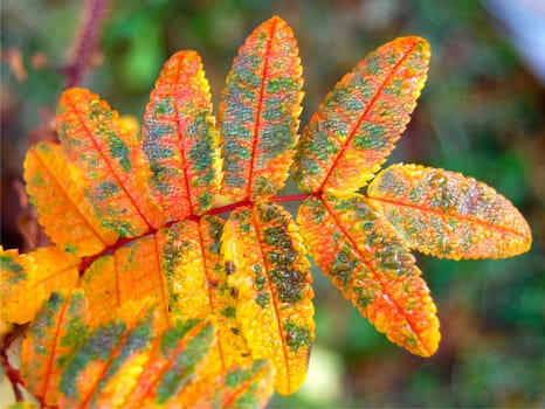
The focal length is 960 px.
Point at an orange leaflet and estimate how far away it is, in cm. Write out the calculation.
Pixel: (271, 289)
Edges: (255, 205), (292, 392)
Size in the image = √((292 − 255)² + (392 − 205)²) = 191 px
True size ≈ 3.3 cm
Distance from the camera = focal length × true size ÷ size in the image = 960 × 3.3 ÷ 191 = 16.6 cm
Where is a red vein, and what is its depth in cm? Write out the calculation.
Pixel: (274, 297)
Edges: (253, 206), (290, 388)
Size in the image = √((290 − 253)² + (388 − 206)²) = 186 px
True size ≈ 3.2 cm
Distance from the camera = focal length × true size ÷ size in the image = 960 × 3.2 ÷ 186 = 16.5 cm
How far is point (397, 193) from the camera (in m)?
0.169
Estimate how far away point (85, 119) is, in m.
0.170
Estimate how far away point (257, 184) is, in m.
0.171
